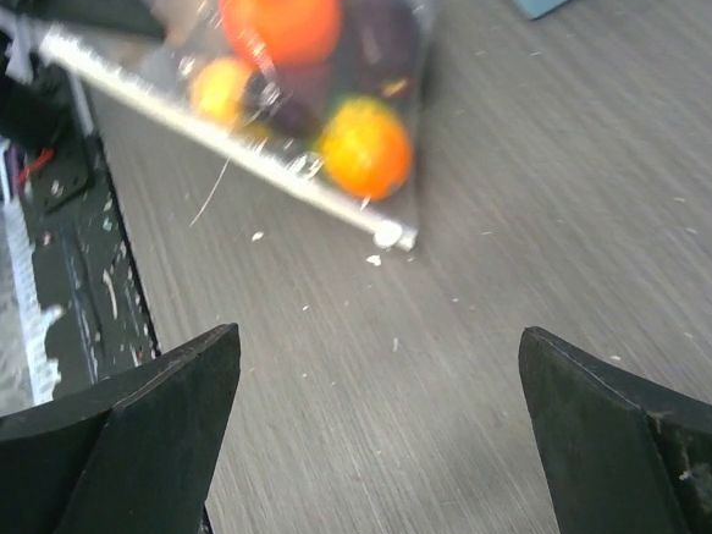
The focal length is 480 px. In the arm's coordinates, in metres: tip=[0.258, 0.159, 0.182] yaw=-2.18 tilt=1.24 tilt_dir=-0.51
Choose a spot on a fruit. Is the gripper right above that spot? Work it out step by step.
Fruit: at (364, 146)
Going straight down, the gripper lands at: (454, 396)
Error right in the image: about -0.040 m
Error up in the image: about 0.149 m
Image right, in the arm's axes = (cos(yaw), sin(yaw)) = (cos(-2.18), sin(-2.18)) = (-0.572, -0.820)
Image up, in the arm's axes = (-sin(yaw), cos(yaw)) = (0.820, -0.572)
Move = error right * image right + error up * image up = -0.040 * (-0.572, -0.820) + 0.149 * (0.820, -0.572) = (0.145, -0.052) m
Target = tip + move = (0.258, 0.159) + (0.145, -0.052) = (0.403, 0.107) m
Length of the move = sqrt(0.145^2 + (-0.052)^2) = 0.154 m
Lined up (within 0.02 m)? 0.154 >= 0.02, so no
